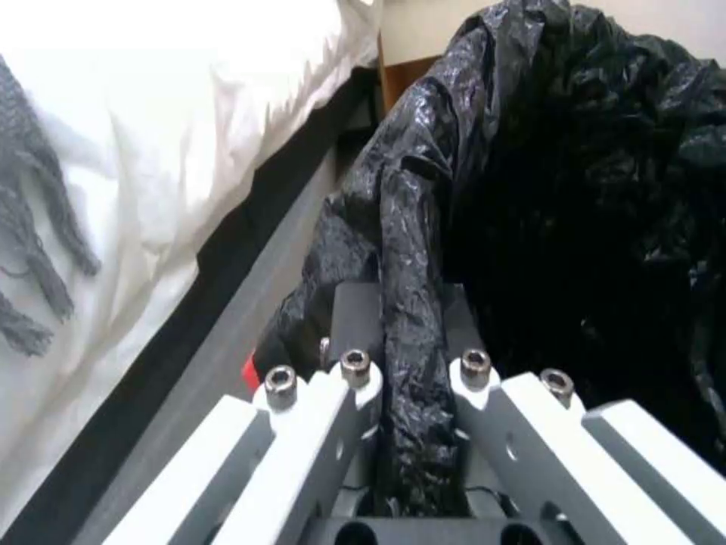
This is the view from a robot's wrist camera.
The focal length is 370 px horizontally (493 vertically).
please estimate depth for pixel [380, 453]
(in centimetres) Its depth is about 9.5 centimetres.
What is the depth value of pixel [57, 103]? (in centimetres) 29.2 centimetres or so.
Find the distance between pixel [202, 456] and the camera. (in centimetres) It's 7.4 centimetres away.
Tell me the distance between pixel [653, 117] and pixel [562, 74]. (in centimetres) Somewhere around 4.7 centimetres.
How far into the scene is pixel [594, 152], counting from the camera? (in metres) The depth is 0.165 metres.
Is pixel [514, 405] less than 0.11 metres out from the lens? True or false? true
